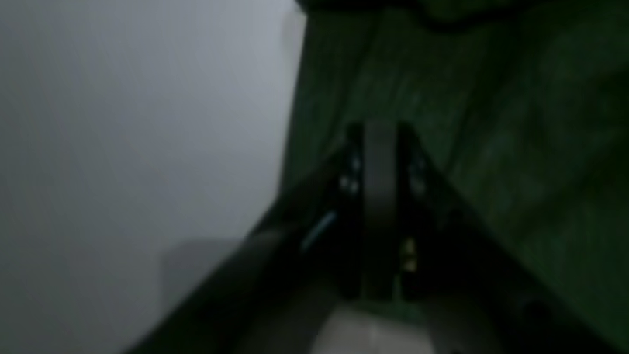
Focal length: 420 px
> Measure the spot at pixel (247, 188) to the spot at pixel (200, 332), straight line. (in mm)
113 millimeters
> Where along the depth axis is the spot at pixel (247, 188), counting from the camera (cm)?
17.1 centimeters
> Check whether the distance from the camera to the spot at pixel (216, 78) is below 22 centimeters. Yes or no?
Yes
